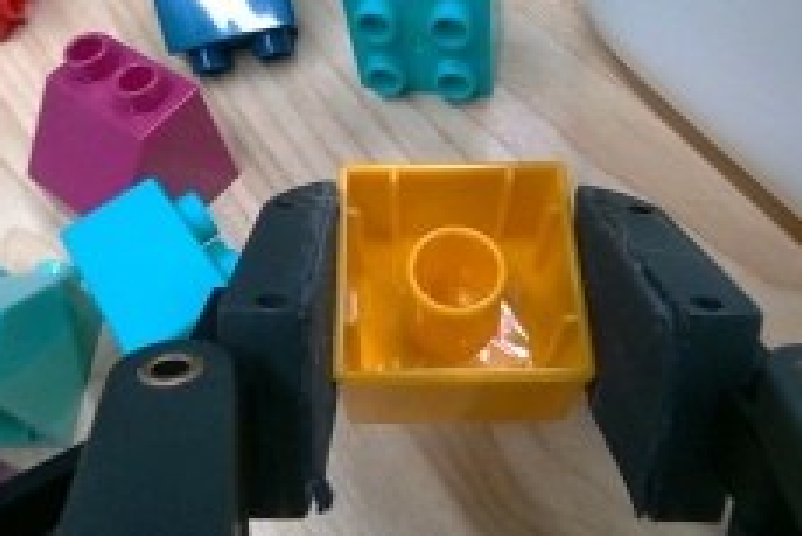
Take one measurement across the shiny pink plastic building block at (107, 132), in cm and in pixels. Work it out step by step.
Real span ≈ 4.1 cm
Edges: (42, 96), (220, 195)
Span in pixels = √((220 - 42)² + (195 - 96)²) = 204 px
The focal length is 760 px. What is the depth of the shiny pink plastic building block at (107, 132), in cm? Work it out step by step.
Depth = focal length · real span / span in pixels = 760 · 4.1 / 204 = 15.3 cm
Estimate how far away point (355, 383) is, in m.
0.094
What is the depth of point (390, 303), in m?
0.119
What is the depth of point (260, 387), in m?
0.076
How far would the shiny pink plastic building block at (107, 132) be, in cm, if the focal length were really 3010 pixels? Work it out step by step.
Depth = focal length · real span / span in pixels = 3010 · 4.1 / 204 = 60.5 cm
